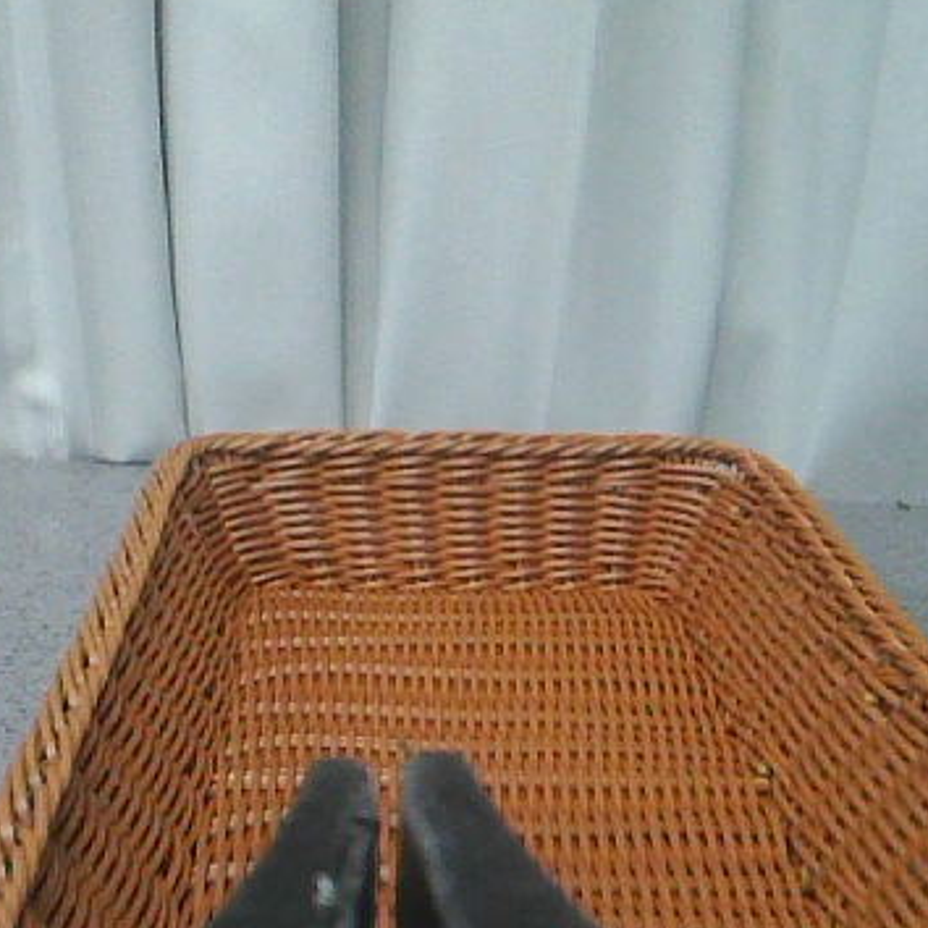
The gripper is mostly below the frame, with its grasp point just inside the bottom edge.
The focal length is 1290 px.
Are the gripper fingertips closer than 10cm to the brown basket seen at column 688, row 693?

No

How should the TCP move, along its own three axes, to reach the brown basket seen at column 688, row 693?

11.0cm to the right, 13.5cm down, 30.4cm forward

